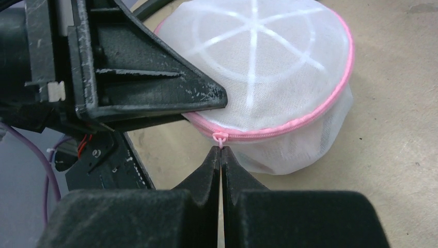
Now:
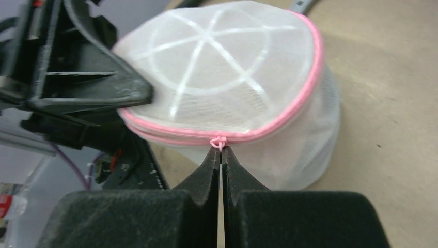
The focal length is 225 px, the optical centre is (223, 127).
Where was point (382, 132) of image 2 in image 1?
[363, 127]
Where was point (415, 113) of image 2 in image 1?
[391, 111]
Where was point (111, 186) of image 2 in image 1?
[79, 175]
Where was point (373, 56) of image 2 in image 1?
[357, 59]
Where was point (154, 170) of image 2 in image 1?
[131, 157]
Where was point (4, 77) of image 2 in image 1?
moved
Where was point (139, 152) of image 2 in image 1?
[114, 138]
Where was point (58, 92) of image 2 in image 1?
moved
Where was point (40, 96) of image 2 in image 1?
moved
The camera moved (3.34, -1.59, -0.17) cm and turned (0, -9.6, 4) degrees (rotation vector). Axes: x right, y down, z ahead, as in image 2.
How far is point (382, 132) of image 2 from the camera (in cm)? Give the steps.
In image 1: (363, 127)
Lens distortion: small
Corrected for the turn = (363, 127) rotated by (0, 9.6, -4) degrees = (422, 114)
Shift in x = 422 - 382 = 40 px
Pixels from centre = 422 - 223 = 199 px
Depth = (focal length * move right - pixels from centre * move ahead) / shift = (225 * 3.34 - 199 * (-0.17)) / 40 = (751.5 - (-33.83)) / 40 = 785.33 / 40 = 19.6 cm
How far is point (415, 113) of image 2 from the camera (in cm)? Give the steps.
In image 1: (391, 111)
Lens distortion: small
Corrected for the turn = (391, 111) rotated by (0, 9.6, -4) degrees = (457, 93)
Shift in x = 457 - 415 = 42 px
Pixels from centre = 457 - 223 = 234 px
Depth = (focal length * move right - pixels from centre * move ahead) / shift = (225 * 3.34 - 234 * (-0.17)) / 42 = (751.5 - (-39.78)) / 42 = 791.28 / 42 = 18.8 cm
